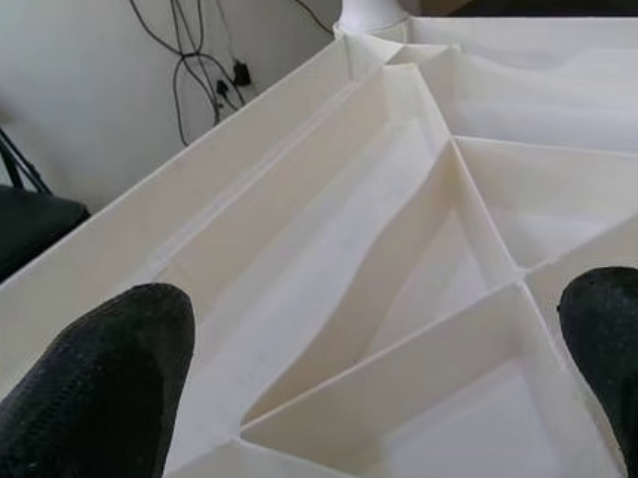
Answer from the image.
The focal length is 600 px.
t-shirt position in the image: no t-shirt visible
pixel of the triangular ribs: [456, 279]
